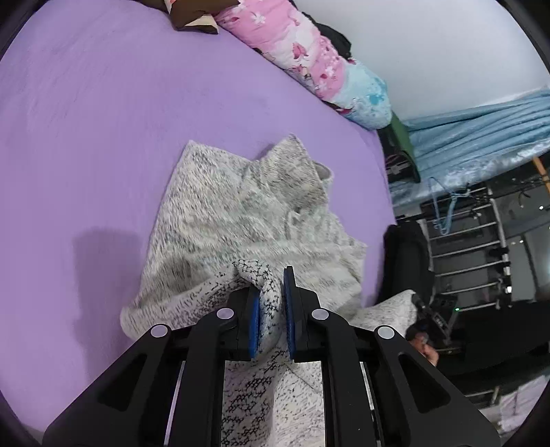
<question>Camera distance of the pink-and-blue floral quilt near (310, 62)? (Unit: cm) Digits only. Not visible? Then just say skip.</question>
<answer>62.6</answer>
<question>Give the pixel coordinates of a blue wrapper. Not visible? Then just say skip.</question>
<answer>skip</answer>
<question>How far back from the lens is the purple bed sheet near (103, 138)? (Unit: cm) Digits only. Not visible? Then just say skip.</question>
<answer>21.9</answer>
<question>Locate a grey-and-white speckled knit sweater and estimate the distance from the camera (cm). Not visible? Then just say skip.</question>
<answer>(248, 214), 35.7 cm</answer>
